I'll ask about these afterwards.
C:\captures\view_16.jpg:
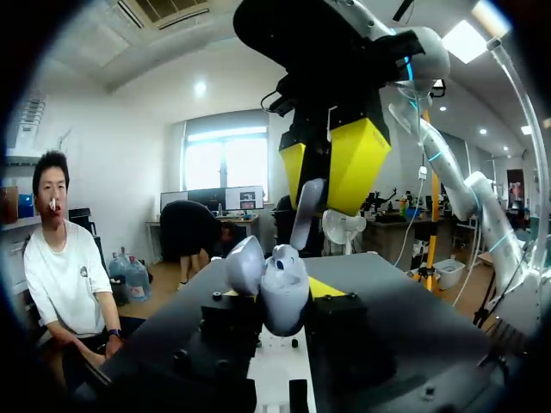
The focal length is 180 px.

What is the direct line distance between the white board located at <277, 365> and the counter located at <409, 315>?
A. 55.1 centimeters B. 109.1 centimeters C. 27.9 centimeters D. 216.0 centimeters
C
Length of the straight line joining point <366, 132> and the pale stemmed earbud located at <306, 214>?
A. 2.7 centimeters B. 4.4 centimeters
B
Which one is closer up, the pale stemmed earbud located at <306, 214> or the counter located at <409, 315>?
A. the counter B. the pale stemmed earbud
B
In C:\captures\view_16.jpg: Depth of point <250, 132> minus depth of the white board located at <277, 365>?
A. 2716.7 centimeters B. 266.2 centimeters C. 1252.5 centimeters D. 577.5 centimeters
B
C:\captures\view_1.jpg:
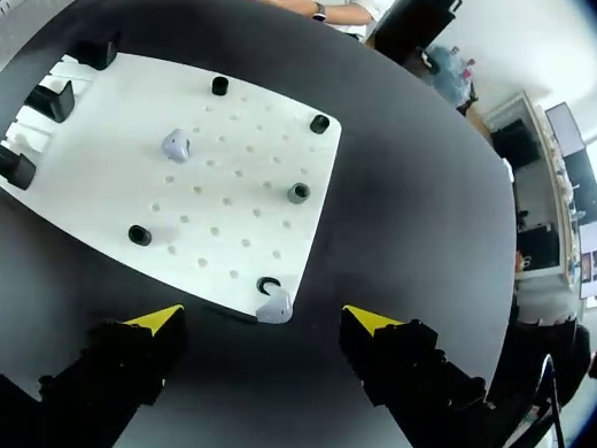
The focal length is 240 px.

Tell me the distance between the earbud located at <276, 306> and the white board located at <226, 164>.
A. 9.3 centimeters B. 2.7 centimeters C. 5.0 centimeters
A
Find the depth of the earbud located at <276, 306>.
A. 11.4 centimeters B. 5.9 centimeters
A
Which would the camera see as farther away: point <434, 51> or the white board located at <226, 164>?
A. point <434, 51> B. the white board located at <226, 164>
A
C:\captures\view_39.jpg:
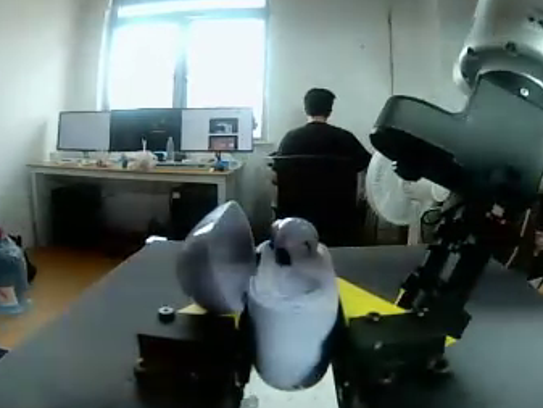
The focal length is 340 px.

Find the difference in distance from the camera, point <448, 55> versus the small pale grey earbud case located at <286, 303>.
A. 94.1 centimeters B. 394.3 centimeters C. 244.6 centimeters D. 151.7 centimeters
C
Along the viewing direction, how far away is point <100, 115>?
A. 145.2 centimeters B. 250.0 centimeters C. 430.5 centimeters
B
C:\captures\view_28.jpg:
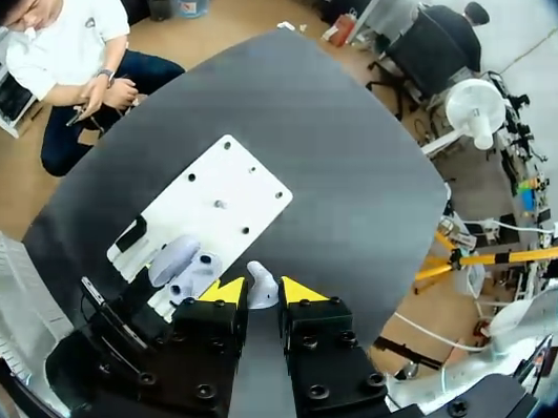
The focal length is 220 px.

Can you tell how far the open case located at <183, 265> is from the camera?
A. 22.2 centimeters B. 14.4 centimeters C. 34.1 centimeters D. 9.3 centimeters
B
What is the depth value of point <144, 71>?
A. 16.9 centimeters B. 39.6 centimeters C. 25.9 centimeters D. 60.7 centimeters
D
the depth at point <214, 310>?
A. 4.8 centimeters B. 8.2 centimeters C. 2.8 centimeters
B
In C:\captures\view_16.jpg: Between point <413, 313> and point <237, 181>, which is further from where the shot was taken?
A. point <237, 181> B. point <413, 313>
A
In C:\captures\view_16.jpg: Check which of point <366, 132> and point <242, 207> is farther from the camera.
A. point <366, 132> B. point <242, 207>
B
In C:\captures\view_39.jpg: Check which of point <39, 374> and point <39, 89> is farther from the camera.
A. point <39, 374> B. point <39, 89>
B
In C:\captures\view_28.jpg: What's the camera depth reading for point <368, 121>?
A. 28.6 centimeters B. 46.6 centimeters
B
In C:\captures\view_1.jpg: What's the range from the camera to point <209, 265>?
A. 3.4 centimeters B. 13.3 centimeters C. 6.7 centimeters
B
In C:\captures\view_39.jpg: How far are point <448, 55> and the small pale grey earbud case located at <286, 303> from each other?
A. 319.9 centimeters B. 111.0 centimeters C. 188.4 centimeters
A
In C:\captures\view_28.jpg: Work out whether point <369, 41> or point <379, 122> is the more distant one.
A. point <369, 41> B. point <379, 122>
A
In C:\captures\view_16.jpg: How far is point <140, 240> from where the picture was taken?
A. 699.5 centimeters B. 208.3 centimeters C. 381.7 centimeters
B
